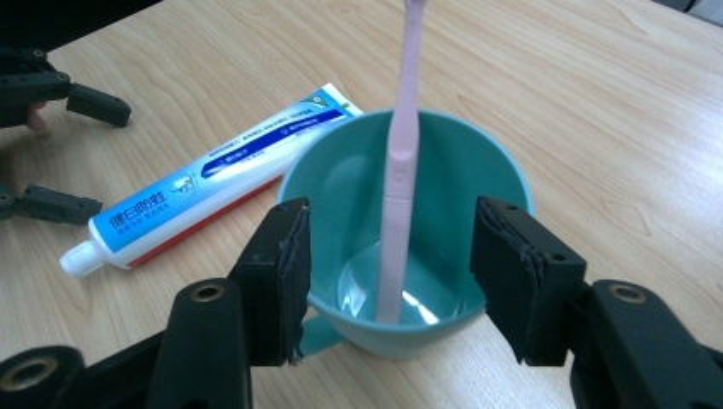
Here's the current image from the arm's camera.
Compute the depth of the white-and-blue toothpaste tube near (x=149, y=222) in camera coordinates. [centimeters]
Estimated at 21.5 cm.
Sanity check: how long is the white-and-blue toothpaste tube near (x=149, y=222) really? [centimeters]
It's 21.1 cm long.
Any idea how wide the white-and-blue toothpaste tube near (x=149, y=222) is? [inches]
1.4 in
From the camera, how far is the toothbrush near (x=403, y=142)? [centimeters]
The toothbrush near (x=403, y=142) sits about 14.3 cm away.
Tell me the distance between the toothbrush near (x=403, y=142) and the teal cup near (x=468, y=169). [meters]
0.032 m
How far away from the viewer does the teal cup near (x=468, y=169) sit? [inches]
Estimated at 6.1 in.
